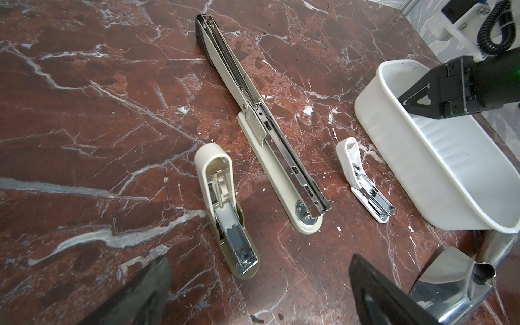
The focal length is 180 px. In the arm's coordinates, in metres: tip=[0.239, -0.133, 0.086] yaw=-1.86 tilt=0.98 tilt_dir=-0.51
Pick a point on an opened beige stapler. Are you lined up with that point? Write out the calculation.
Opened beige stapler: pixel (225, 202)
Spot straight below the gripper: (231, 266)
Offset right in the image ≈ -0.012 m
Offset up in the image ≈ 0.044 m
Image right, in the arm's axes = (cos(yaw), sin(yaw)) = (cos(-1.86), sin(-1.86)) = (-0.285, -0.958)
Image up, in the arm's axes = (-sin(yaw), cos(yaw)) = (0.958, -0.285)
Move = offset right × image right + offset up × image up = -0.012 × (-0.285, -0.958) + 0.044 × (0.958, -0.285) = (0.046, -0.001) m
Goal = tip + move = (0.239, -0.133) + (0.046, -0.001) = (0.285, -0.134) m
Length of the move = √(0.046² + (-0.001)²) = 0.046 m
Lined up (within 0.02 m)? 0.046 ≥ 0.02, so no
